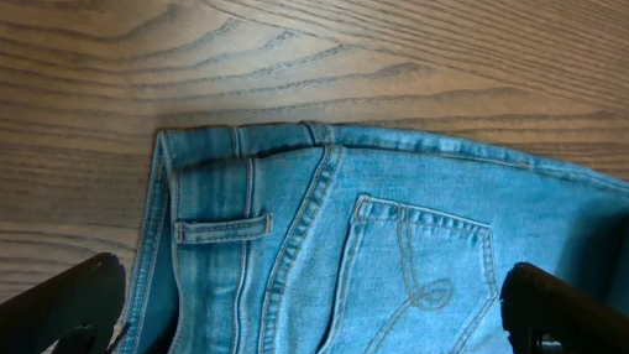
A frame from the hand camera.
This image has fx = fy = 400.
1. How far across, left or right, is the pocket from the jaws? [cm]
6.9 centimeters to the right
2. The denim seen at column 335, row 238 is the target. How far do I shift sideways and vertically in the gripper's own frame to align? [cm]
1.1 centimeters to the right / 8.3 centimeters down
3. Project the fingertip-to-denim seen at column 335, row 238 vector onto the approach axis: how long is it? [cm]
About 11.1 centimeters
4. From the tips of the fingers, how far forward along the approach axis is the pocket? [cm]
About 12.6 centimeters
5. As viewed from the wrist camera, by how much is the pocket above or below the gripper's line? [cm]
14.1 centimeters down
